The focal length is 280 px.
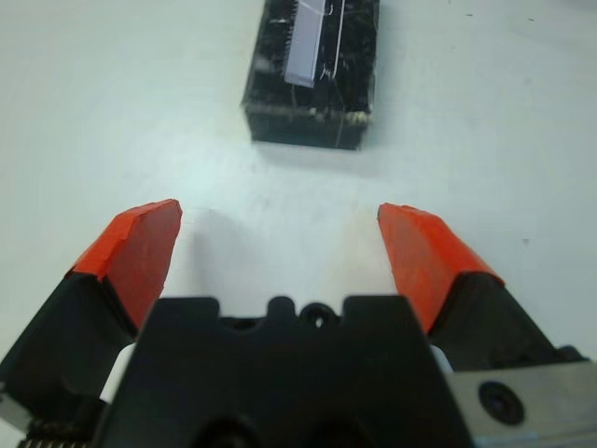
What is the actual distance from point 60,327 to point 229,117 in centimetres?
12.5

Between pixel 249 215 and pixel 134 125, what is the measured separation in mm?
85

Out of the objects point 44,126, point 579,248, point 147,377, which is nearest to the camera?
point 147,377

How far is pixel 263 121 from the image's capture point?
13.2 cm

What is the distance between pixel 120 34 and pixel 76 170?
98 mm

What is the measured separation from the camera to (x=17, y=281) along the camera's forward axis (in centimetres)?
13.3

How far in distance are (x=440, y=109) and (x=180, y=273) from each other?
15.4 cm

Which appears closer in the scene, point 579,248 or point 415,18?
point 579,248

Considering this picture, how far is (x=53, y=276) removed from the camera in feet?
0.432

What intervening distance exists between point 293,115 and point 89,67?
140 millimetres

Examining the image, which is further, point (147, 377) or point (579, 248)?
point (579, 248)

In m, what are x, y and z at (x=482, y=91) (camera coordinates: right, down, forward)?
(0.107, -0.075, 0.147)

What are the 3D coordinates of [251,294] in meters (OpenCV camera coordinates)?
(-0.013, 0.026, 0.123)

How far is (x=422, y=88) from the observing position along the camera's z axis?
5.90 inches

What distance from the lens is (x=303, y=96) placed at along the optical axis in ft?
0.405

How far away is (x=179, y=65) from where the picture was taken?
16.5 centimetres

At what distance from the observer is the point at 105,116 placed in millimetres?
158

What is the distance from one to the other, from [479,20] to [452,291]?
183mm

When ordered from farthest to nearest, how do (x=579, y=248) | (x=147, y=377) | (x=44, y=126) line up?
(x=44, y=126), (x=579, y=248), (x=147, y=377)

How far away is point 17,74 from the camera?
0.174m

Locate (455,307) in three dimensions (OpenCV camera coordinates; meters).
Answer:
(0.047, 0.020, 0.076)

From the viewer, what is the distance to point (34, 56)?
17.7 centimetres

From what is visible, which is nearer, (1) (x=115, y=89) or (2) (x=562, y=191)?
(2) (x=562, y=191)
